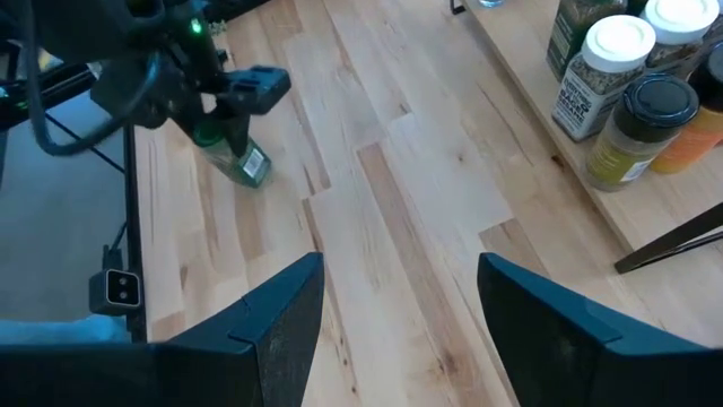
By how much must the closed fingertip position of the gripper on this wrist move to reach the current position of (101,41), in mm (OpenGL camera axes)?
(-179, 121, -119)

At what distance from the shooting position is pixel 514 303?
0.08 meters

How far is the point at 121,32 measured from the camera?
0.23 meters

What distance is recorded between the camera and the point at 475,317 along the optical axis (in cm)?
36.1

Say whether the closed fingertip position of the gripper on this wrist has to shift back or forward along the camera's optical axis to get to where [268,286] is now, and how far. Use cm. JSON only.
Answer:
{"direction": "back", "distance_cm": 2.8}

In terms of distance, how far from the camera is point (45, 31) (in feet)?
0.72

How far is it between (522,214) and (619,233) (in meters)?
0.09

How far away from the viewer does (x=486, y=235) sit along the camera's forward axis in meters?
0.39

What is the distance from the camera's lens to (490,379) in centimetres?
33.8

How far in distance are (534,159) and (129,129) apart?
60.7 cm

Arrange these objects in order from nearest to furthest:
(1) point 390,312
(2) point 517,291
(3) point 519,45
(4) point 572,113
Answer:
(2) point 517,291 → (4) point 572,113 → (1) point 390,312 → (3) point 519,45

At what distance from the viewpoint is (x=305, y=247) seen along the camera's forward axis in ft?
1.42

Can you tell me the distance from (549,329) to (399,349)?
1.047 feet

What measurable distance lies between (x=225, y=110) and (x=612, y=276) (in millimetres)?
397

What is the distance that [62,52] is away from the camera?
0.23m

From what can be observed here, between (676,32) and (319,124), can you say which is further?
(319,124)

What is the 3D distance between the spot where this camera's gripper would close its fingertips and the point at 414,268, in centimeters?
29.2

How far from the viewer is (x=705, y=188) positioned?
315 mm

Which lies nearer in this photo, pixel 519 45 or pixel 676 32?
pixel 676 32

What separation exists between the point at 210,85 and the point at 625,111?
332mm

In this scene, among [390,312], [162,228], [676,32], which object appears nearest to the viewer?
[676,32]

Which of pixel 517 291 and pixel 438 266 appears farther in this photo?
pixel 438 266

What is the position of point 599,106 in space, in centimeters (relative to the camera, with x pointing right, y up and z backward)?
(19.3, 8.2, -30.4)

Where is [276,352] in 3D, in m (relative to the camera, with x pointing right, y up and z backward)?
(-0.017, -0.027, -0.066)

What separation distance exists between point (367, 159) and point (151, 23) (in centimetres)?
26.4

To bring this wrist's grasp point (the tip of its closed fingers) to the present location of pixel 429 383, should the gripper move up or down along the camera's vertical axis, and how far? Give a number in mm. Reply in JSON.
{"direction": "down", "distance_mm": 152}

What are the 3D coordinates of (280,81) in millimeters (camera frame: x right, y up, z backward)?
(-76, 107, -318)
